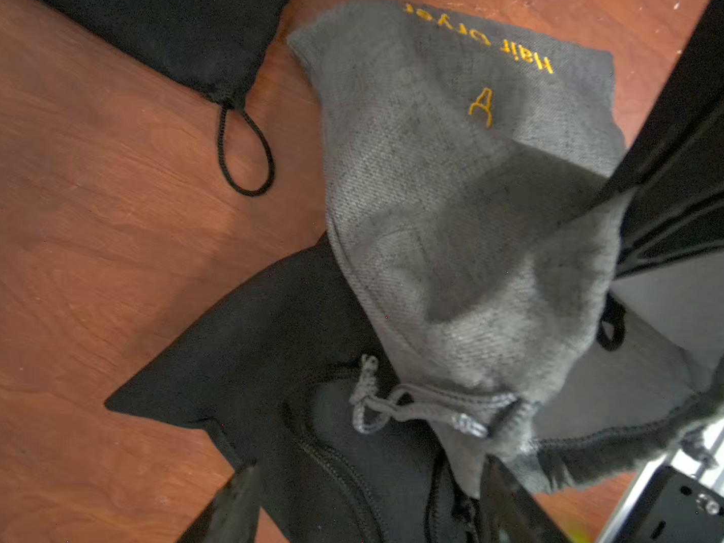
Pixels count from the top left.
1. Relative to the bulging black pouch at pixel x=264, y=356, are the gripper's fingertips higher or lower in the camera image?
lower
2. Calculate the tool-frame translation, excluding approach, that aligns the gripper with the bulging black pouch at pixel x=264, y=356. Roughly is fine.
7 centimeters left / 5 centimeters down
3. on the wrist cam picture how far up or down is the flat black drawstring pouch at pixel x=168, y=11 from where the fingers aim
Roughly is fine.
13 centimeters up
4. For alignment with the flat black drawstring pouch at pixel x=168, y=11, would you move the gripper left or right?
left
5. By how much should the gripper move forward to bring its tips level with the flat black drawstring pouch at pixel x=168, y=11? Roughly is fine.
~18 centimeters
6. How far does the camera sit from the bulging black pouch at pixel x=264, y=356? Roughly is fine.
~22 centimeters
